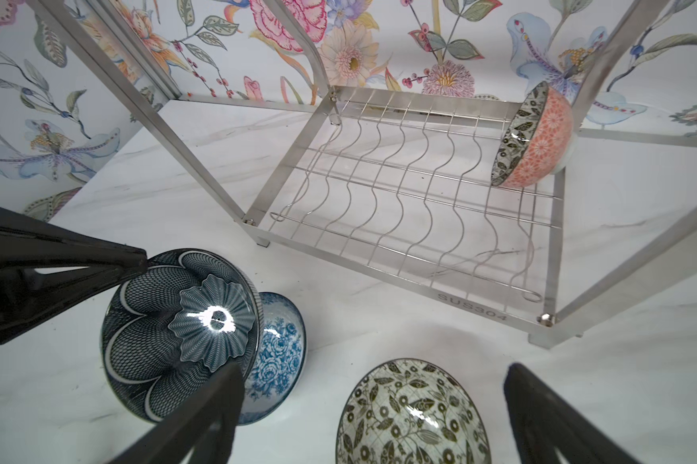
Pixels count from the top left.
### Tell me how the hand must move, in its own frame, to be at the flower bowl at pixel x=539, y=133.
Right by 17 cm; up by 5 cm; forward by 21 cm.

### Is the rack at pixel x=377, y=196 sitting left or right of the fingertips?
Right.

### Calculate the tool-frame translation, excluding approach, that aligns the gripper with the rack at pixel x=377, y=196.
Right by 1 cm; down by 6 cm.

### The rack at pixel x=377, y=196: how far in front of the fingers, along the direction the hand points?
33 cm.

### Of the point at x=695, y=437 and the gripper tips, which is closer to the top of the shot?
The gripper tips.

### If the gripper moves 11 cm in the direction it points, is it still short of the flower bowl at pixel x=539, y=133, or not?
Yes.

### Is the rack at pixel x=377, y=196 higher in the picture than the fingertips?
Yes.

